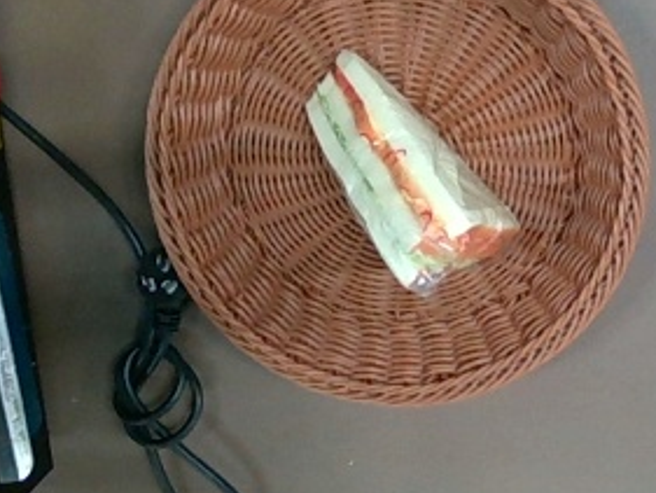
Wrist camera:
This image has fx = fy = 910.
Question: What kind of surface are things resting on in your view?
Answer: They are resting on a plain, flat, grey-brown surface.

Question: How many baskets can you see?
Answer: Just one.

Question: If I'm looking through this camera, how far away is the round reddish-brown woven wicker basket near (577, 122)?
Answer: 529mm

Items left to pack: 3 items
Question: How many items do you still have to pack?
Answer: I still have 3 items left to pack.

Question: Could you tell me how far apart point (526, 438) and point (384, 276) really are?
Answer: 153mm

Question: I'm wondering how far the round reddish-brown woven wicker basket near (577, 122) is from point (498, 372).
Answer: 159mm

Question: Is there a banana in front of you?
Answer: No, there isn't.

